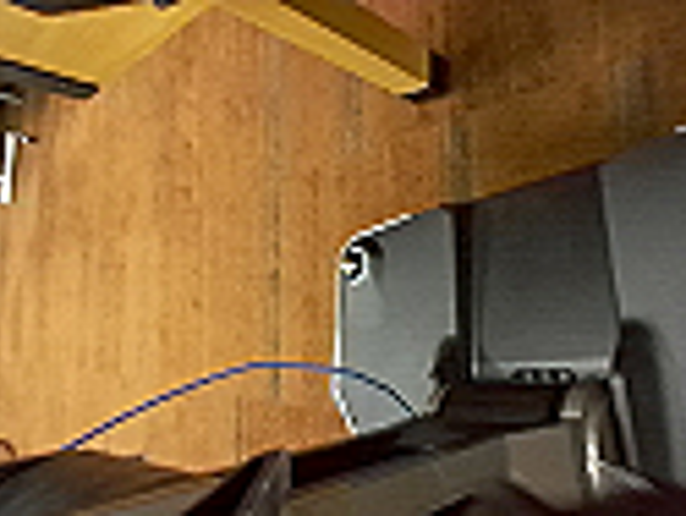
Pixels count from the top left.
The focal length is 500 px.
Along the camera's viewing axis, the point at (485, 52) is 93.9 cm out.
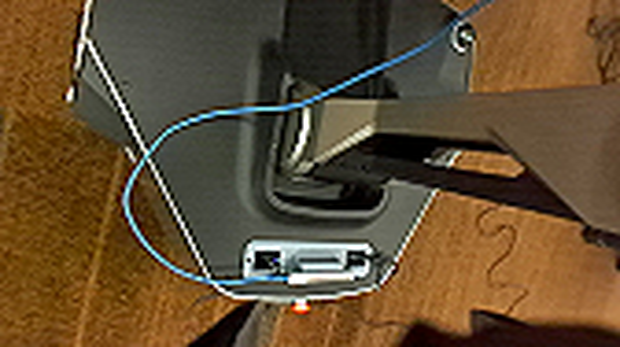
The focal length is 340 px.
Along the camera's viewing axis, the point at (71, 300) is 65.0 cm out.
